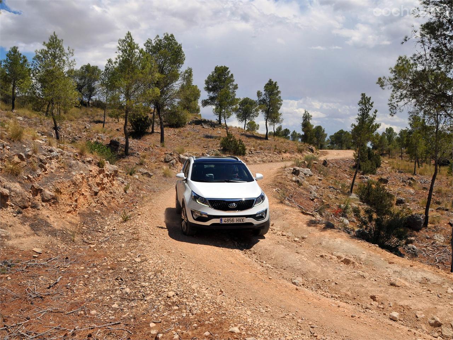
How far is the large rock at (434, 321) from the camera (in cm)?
418.0
